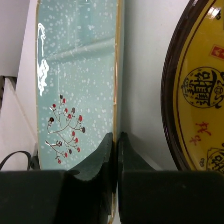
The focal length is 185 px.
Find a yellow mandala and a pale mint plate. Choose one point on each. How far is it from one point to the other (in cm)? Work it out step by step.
Yellow mandala: pixel (221, 93), depth ≈ 9.4 cm
Pale mint plate: pixel (77, 83), depth ≈ 17.8 cm
Gap across the image ≈ 9.7 cm
Depth gap = 17.8 - 9.4 = 8.4 cm
Distance = √(gap across the image² + depth gap²) = √(9.7² + 8.4²) = 12.8 cm
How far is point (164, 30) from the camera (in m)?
0.119
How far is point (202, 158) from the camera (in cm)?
9.9
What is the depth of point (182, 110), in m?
0.104
